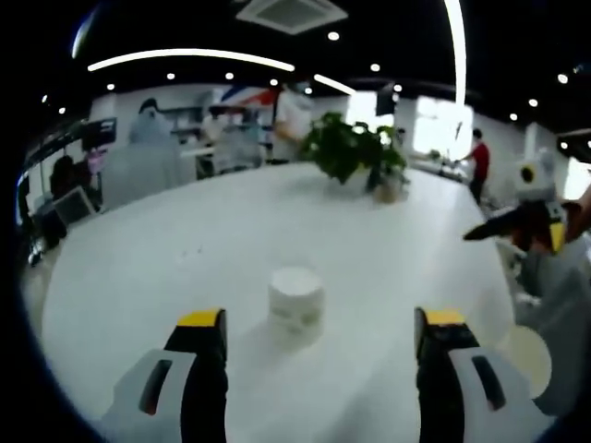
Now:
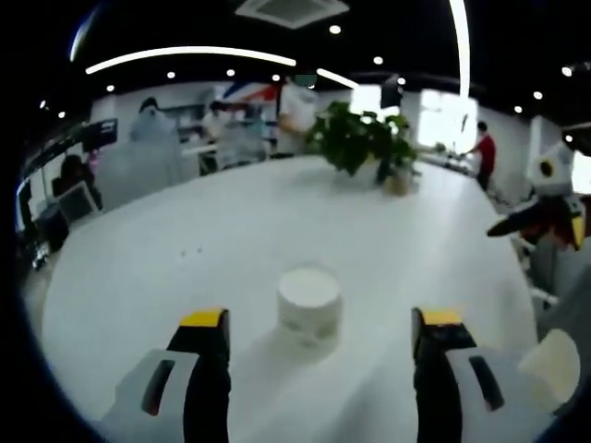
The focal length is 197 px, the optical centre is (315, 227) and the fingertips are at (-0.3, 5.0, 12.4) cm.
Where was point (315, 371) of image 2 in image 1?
[306, 365]
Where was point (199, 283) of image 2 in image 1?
[198, 282]
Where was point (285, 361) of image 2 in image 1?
[279, 355]
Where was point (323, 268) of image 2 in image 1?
[315, 271]
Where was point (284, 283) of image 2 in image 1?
[276, 282]
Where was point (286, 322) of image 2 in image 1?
[279, 320]
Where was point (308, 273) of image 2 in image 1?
[299, 274]
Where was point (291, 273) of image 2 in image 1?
[283, 273]
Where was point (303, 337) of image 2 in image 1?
[296, 334]
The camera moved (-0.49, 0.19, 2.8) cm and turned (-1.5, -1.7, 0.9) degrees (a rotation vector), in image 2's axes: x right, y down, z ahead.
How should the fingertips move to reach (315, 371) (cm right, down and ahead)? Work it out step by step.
Match in image 1: (306, 365)
Lens distortion: too large to triangulate
Estimated depth ≈ 15.4 cm
Right of the camera ≈ 0.0 cm
Down from the camera ≈ 14.1 cm
From the fingertips = (right, down, depth) - fingertips = (0.0, 14.1, 15.4) - (-0.3, 5.0, 12.4) = (0.3, 9.1, 3.0) cm
Between the fingers? no
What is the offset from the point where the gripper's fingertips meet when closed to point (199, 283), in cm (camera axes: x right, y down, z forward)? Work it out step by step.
Match in image 1: (198, 282)
Lens distortion: too large to triangulate
Estimated depth ≈ 24.5 cm
Right of the camera ≈ -17.2 cm
Down from the camera ≈ 8.4 cm
From the fingertips = (right, down, depth) - fingertips = (-17.2, 8.4, 24.5) - (-0.3, 5.0, 12.4) = (-16.9, 3.4, 12.1) cm
Between the fingers? no
